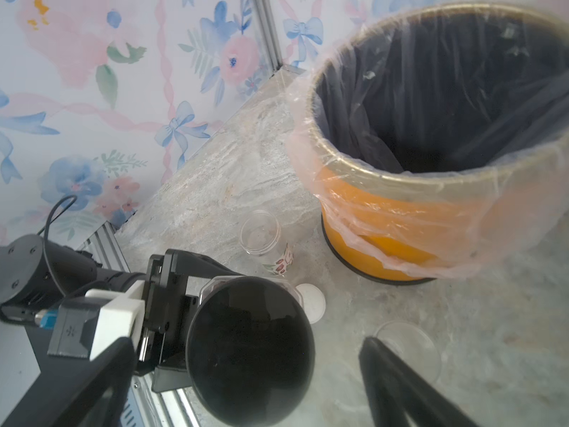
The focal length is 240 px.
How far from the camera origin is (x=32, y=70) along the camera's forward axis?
0.400m

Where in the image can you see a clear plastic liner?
(532,206)

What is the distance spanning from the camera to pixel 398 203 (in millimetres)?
221

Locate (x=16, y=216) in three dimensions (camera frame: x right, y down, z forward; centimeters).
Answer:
(-65.2, 0.7, 49.0)

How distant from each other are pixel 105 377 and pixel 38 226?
0.745 m

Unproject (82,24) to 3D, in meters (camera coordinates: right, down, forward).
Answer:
(-0.405, -0.355, 0.423)

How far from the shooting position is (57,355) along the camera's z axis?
0.443ft

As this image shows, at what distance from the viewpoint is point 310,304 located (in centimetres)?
43.8

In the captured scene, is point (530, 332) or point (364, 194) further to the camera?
point (530, 332)

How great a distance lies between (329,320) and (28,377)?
687 mm

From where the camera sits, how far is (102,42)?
18.00 inches

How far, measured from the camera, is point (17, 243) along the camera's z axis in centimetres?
18.7

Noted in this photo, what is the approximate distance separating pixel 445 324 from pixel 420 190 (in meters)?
0.289

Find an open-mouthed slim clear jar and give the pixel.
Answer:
(261, 237)

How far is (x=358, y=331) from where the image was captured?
0.410 metres

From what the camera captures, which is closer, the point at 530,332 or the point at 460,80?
the point at 460,80

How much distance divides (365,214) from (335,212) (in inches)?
1.74

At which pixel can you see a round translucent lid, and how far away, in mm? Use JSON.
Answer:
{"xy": [414, 343], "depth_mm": 391}

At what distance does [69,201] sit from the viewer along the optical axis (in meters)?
0.557

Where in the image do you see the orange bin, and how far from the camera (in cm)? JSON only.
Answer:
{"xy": [359, 211], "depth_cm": 25.4}

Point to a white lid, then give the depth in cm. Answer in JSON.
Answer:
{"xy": [311, 302], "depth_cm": 43.9}

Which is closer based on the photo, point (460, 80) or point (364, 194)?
point (364, 194)
